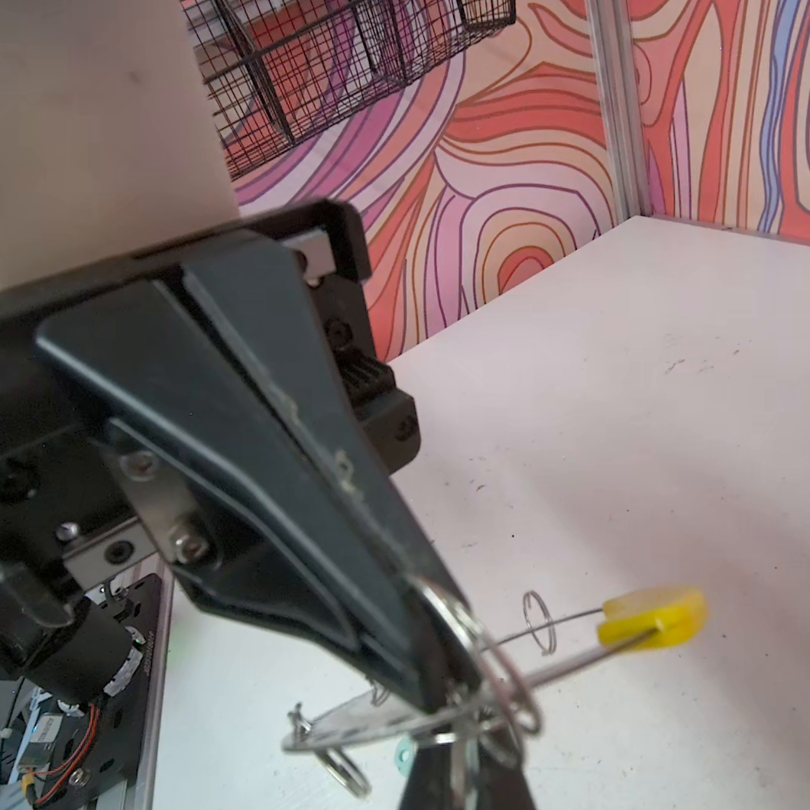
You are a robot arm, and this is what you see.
To line the gripper up with the glossy yellow plastic sleeve located at <669, 609>, it should move 4cm to the right and 2cm up.
